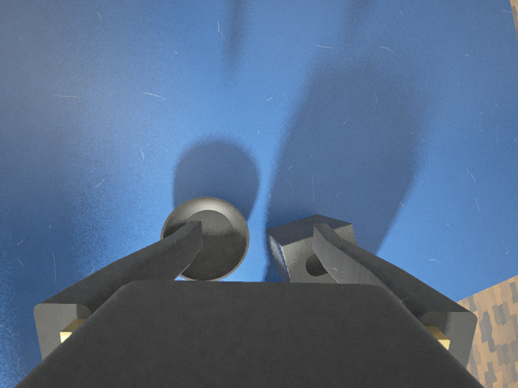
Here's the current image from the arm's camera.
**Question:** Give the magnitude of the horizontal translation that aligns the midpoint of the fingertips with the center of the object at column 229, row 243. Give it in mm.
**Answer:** 45

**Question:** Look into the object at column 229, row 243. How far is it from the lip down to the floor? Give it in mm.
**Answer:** 20

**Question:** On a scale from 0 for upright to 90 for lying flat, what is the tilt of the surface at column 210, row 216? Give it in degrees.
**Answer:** 90

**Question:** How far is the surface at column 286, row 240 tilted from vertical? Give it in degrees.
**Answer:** 1

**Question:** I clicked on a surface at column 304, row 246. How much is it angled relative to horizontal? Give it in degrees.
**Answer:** 0

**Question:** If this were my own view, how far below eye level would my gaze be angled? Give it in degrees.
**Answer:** 81

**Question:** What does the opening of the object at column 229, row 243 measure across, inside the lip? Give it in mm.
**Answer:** 79

